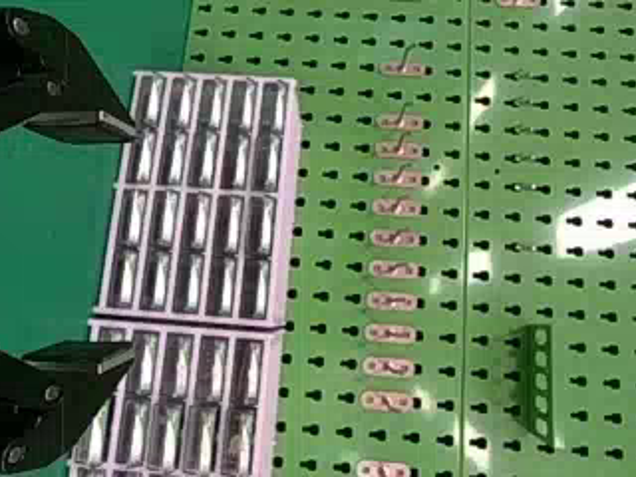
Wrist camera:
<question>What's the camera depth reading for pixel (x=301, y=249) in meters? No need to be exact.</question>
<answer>0.68</answer>
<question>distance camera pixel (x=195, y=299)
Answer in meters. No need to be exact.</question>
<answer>0.52</answer>
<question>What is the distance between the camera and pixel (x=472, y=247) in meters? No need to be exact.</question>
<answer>0.67</answer>
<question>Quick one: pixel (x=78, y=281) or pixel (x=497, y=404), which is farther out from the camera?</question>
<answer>pixel (x=497, y=404)</answer>
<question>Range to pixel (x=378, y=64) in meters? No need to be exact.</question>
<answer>0.73</answer>
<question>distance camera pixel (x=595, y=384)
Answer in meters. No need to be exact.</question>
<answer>0.63</answer>
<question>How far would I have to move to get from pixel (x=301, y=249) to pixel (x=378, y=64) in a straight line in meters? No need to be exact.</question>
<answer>0.34</answer>
